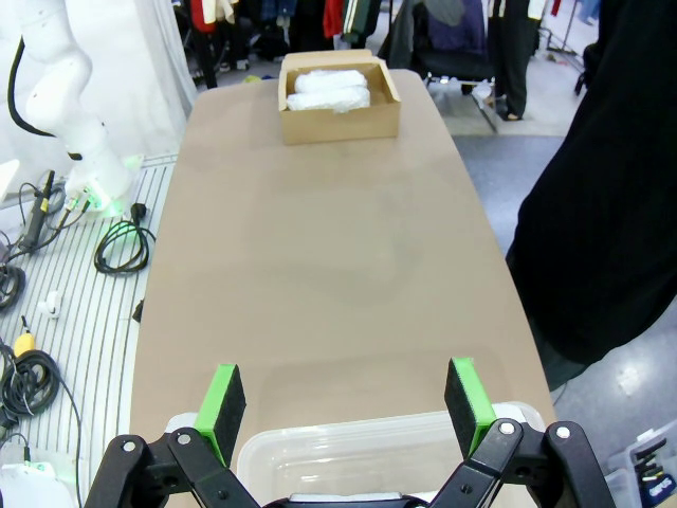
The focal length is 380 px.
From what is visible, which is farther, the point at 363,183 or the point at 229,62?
the point at 229,62

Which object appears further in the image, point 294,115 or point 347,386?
point 294,115

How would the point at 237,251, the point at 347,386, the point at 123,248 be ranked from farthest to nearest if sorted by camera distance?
the point at 123,248 → the point at 237,251 → the point at 347,386

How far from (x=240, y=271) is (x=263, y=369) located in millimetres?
171

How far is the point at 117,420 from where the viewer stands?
0.585m

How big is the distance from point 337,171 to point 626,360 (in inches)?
62.89

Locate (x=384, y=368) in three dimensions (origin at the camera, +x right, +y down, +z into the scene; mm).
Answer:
(61, 143, 507)

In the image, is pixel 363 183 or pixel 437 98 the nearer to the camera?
pixel 363 183

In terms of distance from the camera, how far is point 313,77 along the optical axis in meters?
0.778

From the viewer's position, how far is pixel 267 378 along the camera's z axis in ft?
1.652

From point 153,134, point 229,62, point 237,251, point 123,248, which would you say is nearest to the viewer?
point 237,251

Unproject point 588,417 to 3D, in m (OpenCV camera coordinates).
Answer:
(1.024, 0.635, 1.262)

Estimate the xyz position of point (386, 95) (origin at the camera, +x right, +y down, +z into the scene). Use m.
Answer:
(0.111, -0.390, 0.842)

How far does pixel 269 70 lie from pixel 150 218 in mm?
2254

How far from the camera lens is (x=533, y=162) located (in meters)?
2.105

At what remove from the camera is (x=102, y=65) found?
58.40 inches

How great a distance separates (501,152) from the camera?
84.22 inches

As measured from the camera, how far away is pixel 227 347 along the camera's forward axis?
0.531 metres

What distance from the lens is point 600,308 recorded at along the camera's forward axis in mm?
537

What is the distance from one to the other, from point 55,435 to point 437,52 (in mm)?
2527

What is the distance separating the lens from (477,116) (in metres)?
2.343

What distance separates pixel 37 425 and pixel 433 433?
0.749m

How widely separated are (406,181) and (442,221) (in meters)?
0.112
